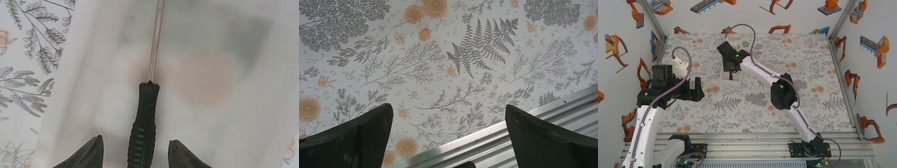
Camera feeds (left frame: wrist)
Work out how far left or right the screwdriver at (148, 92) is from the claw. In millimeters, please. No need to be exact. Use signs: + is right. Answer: +9
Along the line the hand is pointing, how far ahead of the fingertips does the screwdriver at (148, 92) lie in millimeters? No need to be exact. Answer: 57
